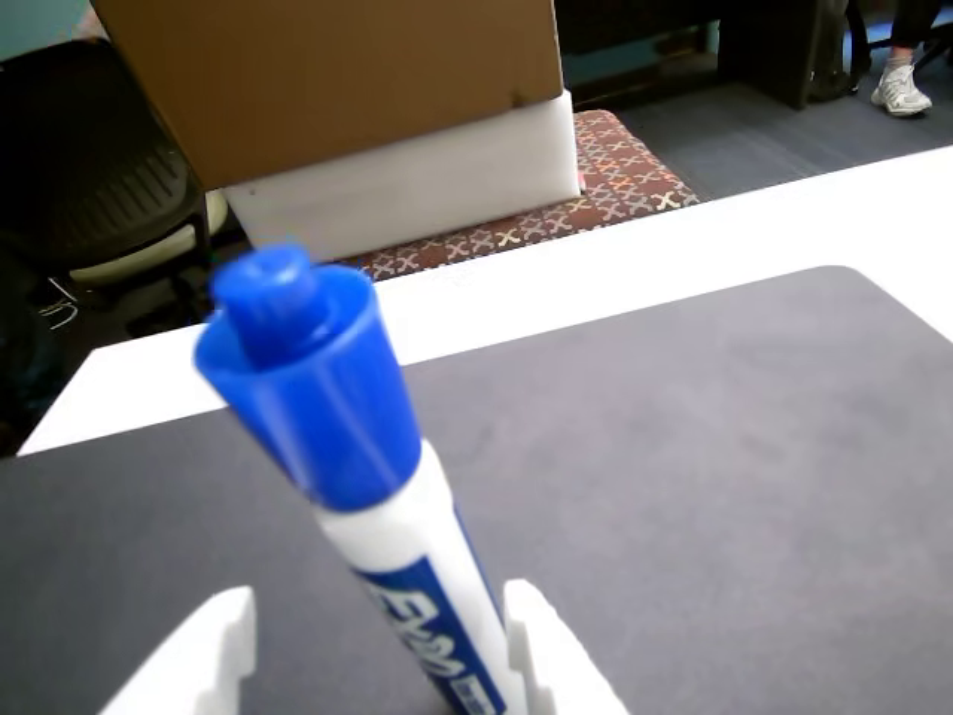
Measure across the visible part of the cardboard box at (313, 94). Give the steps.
Actual size ≈ 40.9 cm
Edge pixels: (148, 94), (559, 94)
Size in the image = 559 - 148 = 411 px
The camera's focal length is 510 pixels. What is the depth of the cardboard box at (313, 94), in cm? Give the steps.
Distance from the camera = focal length × actual size / size in the image = 510 × 40.9 / 411 = 50.8 cm
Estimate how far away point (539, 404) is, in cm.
19.3
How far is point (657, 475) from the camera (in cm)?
16.0
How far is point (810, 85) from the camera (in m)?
2.011
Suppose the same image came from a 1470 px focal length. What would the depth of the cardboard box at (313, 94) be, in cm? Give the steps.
Distance from the camera = focal length × actual size / size in the image = 1470 × 40.9 / 411 = 146.3 cm
